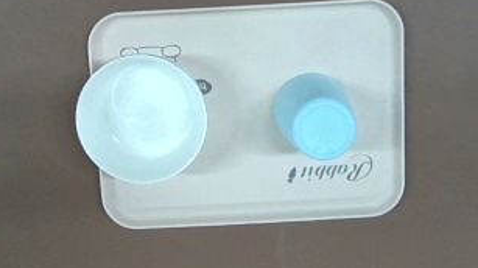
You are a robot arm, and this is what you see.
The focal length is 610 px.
Sliding the camera sideways to get the light blue cup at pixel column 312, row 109 out of the shot quickest, which way should it move, right or left? -> left
Imagine arms parked at each side of the frame. Which arm, right or left, would need to stretch less to reach the light blue cup? -> right
